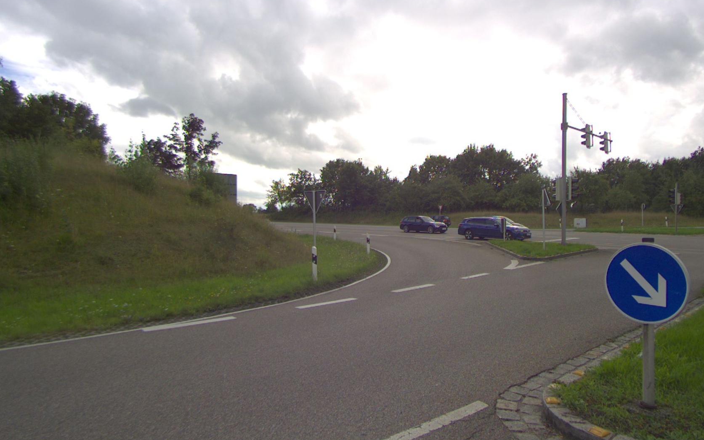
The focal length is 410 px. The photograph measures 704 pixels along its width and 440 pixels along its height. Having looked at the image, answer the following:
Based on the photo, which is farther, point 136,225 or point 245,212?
point 245,212

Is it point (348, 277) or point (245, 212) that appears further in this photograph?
point (245, 212)

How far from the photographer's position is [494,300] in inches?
331

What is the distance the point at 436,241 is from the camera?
24.5 metres

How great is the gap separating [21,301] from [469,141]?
7479 cm

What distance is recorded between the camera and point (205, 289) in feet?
32.8

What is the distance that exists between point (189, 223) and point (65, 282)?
19.6ft

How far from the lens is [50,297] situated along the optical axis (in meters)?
9.11

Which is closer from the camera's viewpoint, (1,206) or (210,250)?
(1,206)

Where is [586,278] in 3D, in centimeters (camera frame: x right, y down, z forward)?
(194, 46, 335)

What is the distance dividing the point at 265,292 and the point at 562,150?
17.5m

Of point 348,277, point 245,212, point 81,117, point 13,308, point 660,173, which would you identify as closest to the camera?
point 13,308

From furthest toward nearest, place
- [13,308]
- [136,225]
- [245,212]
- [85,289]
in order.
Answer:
[245,212] > [136,225] > [85,289] > [13,308]

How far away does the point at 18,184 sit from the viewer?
40.3 feet

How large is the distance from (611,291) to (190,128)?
3305cm

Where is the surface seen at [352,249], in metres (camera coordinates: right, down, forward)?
(0.04, 1.43, 21.06)

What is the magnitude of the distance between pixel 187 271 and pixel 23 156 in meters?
6.06

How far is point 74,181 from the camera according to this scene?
14883 mm

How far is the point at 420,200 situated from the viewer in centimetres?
6404

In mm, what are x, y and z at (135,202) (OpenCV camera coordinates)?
(-7683, -614, 15044)

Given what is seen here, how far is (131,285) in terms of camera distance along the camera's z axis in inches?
413

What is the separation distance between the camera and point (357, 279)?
39.7 ft

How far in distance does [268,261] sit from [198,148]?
19988 millimetres
